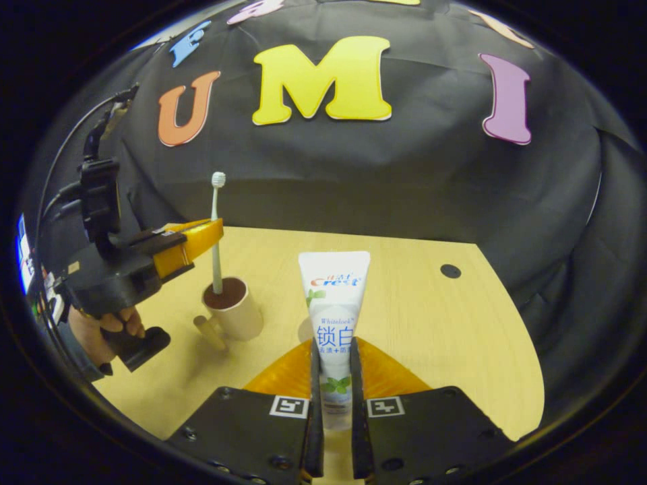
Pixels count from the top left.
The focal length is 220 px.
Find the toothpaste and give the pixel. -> 334,316
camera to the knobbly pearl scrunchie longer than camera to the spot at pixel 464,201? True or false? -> I don't see a knobbly pearl scrunchie.
